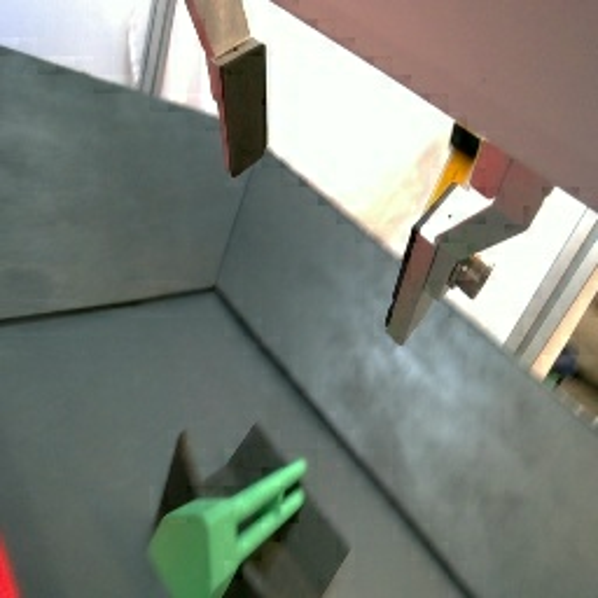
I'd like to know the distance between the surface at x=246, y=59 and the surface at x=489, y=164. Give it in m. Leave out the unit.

0.081

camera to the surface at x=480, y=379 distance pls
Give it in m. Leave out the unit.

0.446

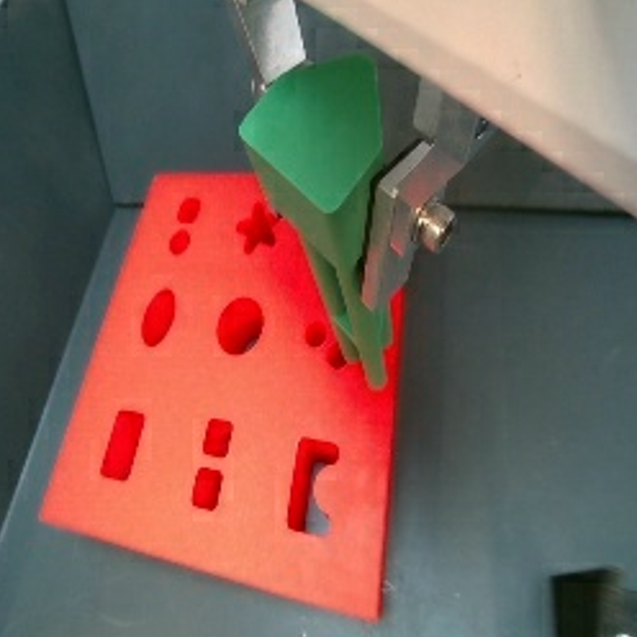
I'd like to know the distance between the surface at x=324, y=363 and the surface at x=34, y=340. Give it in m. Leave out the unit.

0.273

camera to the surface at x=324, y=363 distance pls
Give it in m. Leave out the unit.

0.269

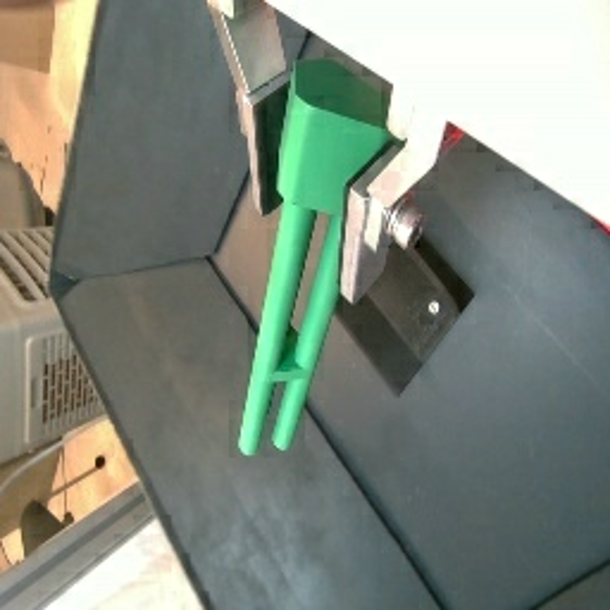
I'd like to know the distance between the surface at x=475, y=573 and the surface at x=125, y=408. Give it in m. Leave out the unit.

0.457

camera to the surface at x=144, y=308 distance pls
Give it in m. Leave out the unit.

0.546

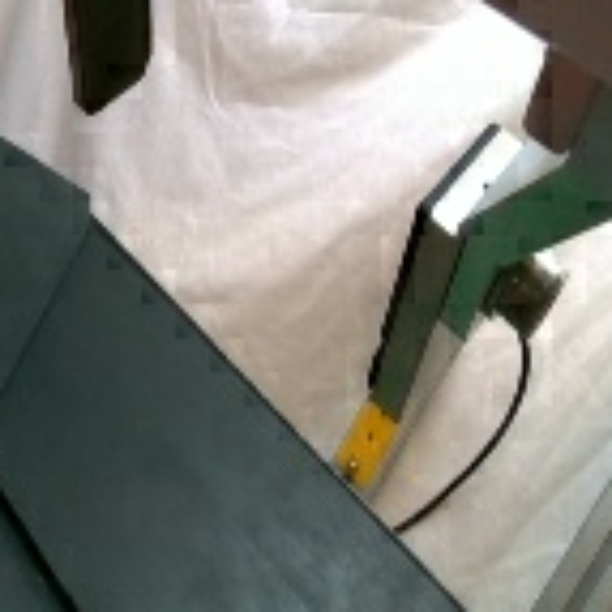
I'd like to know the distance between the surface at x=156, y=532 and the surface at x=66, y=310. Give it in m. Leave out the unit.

0.187

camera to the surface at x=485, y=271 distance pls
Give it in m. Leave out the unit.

0.114

